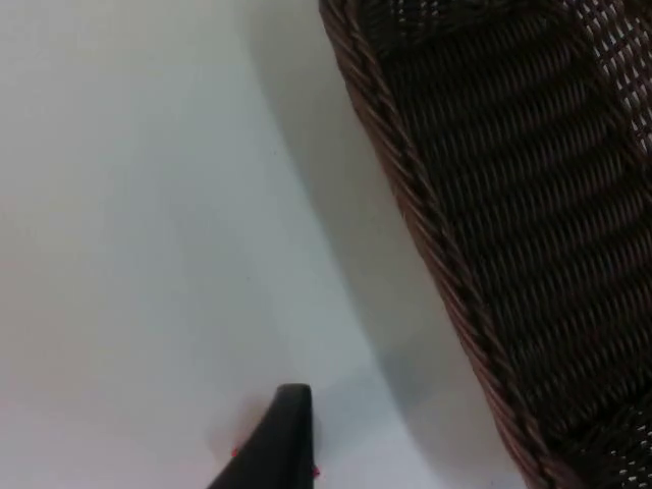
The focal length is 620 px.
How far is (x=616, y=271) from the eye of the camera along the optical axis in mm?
344

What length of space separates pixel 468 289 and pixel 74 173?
19.9 cm

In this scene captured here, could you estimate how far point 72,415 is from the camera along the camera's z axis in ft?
0.944

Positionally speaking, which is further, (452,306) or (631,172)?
(631,172)

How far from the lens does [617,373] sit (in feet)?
1.090

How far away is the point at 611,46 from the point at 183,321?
0.910 ft

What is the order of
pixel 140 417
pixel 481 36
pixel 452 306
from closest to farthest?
pixel 452 306 → pixel 140 417 → pixel 481 36

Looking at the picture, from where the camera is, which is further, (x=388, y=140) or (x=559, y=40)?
(x=559, y=40)

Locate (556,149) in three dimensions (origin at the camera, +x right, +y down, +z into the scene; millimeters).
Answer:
(127, -60, 352)

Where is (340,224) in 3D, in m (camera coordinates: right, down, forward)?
(0.006, -0.017, 0.333)

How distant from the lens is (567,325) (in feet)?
1.090

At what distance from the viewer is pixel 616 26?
0.351 meters

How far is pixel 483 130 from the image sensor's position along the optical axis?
0.345m

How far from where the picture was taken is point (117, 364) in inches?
11.66

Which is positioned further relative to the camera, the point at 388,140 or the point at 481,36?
the point at 481,36

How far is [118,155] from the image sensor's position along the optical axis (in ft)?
1.043

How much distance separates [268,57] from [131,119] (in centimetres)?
8.2

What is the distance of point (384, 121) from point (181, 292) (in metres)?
0.129

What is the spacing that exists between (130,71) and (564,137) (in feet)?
0.785

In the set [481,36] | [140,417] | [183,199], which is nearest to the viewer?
[140,417]

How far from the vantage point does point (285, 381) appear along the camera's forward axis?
12.20 inches

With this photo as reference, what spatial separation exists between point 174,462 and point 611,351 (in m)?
0.230

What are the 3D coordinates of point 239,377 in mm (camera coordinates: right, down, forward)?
(-44, 59, 306)
